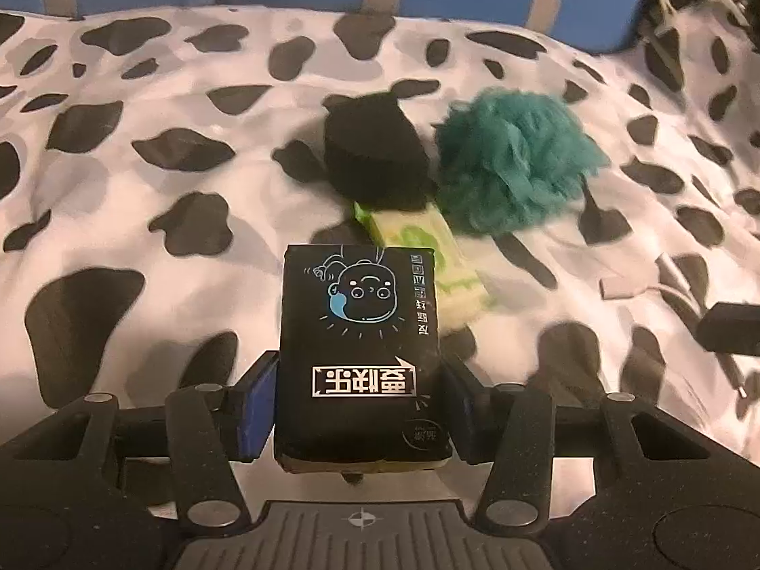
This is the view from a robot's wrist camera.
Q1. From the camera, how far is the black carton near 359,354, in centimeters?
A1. 14

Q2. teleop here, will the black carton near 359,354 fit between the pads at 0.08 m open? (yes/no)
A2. Yes.

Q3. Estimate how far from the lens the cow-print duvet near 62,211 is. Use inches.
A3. 12

